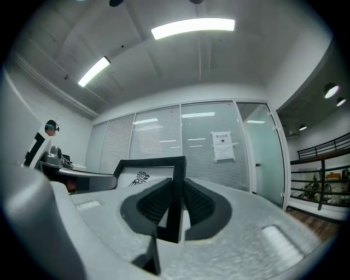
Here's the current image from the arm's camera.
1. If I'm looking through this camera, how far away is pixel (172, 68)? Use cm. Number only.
189
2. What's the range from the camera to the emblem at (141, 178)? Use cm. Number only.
13
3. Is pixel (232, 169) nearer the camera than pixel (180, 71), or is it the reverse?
pixel (232, 169)
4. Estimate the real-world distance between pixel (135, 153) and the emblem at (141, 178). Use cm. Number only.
166
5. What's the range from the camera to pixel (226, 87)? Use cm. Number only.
158
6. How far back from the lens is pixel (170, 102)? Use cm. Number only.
176
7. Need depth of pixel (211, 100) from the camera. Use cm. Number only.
155
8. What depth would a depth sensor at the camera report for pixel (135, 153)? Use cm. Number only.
158
